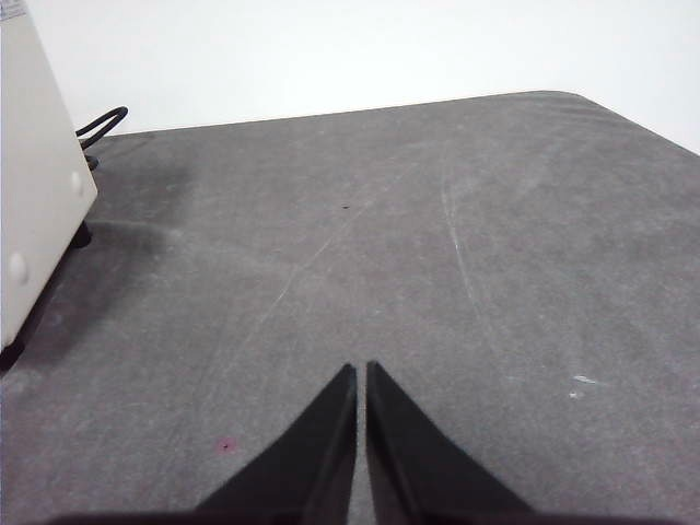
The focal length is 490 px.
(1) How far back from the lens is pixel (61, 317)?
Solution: 33.8 centimeters
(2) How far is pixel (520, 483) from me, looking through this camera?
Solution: 22.1 centimeters
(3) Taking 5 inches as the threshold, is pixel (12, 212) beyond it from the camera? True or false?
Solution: true
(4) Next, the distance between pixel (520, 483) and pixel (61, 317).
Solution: 30.4 centimeters
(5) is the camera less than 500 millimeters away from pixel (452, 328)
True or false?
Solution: true
